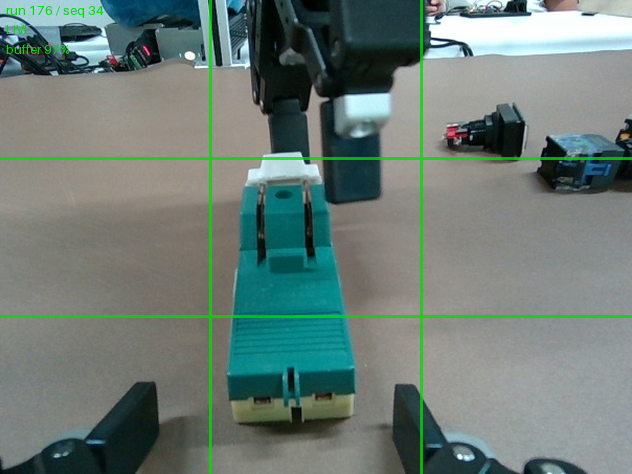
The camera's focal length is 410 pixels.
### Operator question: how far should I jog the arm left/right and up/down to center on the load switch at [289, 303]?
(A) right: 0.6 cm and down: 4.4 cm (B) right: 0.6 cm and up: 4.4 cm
B

